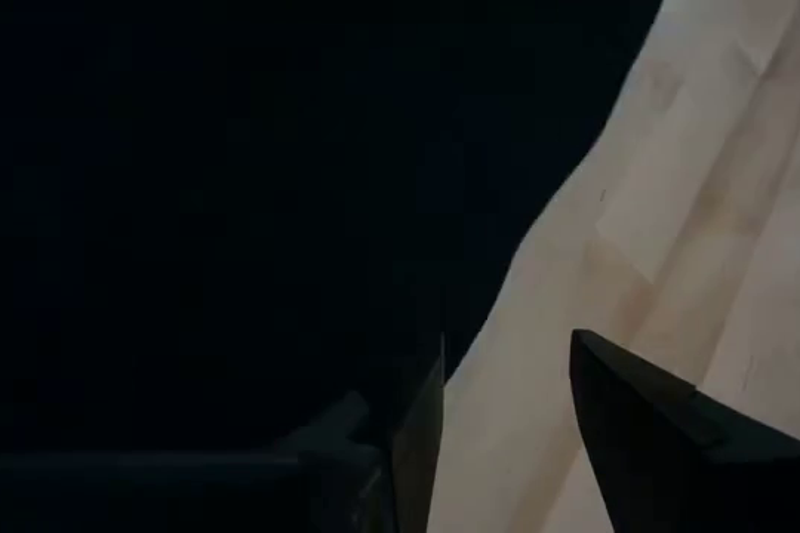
**How far do I need to slide sideways to line up with the black fabric at 277,175?
A: left: 3 inches
B: right: 3 inches**
A

**Along the gripper's pointing direction, how far is the fingertip plane from the black fabric at 277,175?
A: 5 inches
B: 2 inches
C: 3 inches**
C

**how far up or down should you move the gripper, in its own frame, to line up on the black fabric at 277,175?
A: up: 1 inch
B: down: 1 inch**
A

